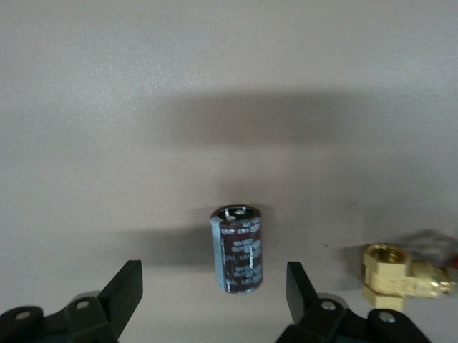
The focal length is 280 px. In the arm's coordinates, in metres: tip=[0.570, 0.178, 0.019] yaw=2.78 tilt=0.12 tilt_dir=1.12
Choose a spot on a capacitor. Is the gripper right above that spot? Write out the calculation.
Capacitor: at (238, 249)
Going straight down, the gripper lands at: (214, 275)
Gap right in the picture ≈ 0.015 m
Gap up in the picture ≈ 0.020 m
Picture right, in the arm's axes = (cos(yaw), sin(yaw)) = (cos(2.78), sin(2.78)) = (-0.935, 0.354)
Picture up, in the arm's axes = (-sin(yaw), cos(yaw)) = (-0.354, -0.935)
Move = gap right × picture right + gap up × picture up = 0.015 × (-0.935, 0.354) + 0.020 × (-0.354, -0.935) = (-0.021, -0.013) m
Target = tip + move = (0.570, 0.178) + (-0.021, -0.013) = (0.549, 0.165) m
Length of the move = √((-0.021)² + (-0.013)²) = 0.025 m
Lined up (within 0.02 m)? 0.025 ≥ 0.02, so no
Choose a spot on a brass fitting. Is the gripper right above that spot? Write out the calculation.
Brass fitting: at (387, 275)
Going straight down, the gripper lands at: (214, 275)
Gap right in the picture ≈ 0.105 m
Gap up in the picture ≈ -0.001 m
Picture right, in the arm's axes = (cos(yaw), sin(yaw)) = (cos(2.78), sin(2.78)) = (-0.935, 0.354)
Picture up, in the arm's axes = (-sin(yaw), cos(yaw)) = (-0.354, -0.935)
Move = gap right × picture right + gap up × picture up = 0.105 × (-0.935, 0.354) + (-0.001) × (-0.354, -0.935) = (-0.098, 0.038) m
Target = tip + move = (0.570, 0.178) + (-0.098, 0.038) = (0.472, 0.216) m
Length of the move = √((-0.098)² + 0.038²) = 0.105 m
Lined up (within 0.02 m)? 0.105 ≥ 0.02, so no
